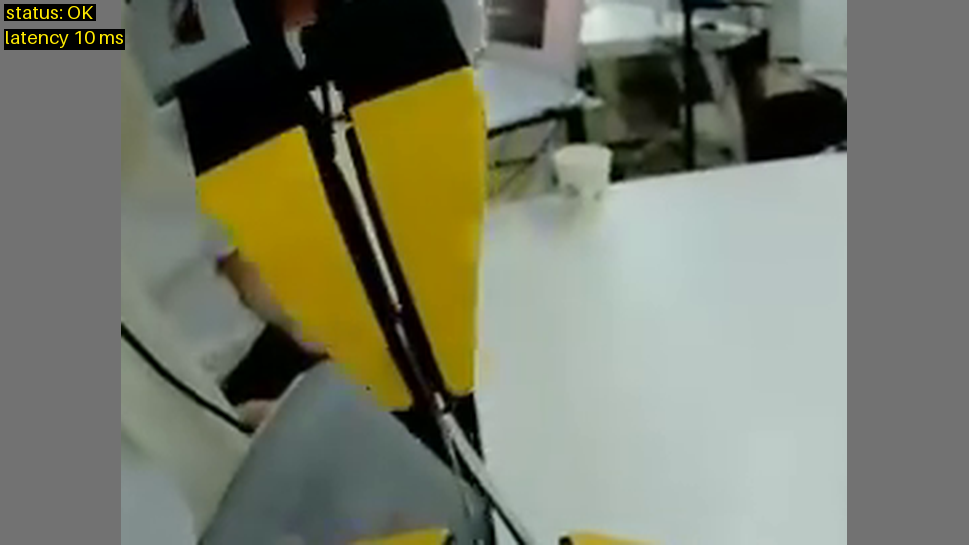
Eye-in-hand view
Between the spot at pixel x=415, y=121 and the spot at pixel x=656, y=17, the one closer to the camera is the spot at pixel x=415, y=121.
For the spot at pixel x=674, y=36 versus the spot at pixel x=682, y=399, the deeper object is the spot at pixel x=674, y=36.
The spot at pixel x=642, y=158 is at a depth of 252.6 cm.
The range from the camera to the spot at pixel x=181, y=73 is 9.0 cm.
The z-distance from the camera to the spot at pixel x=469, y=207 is 9.9 cm.
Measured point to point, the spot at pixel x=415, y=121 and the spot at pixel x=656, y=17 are 256.6 cm apart.
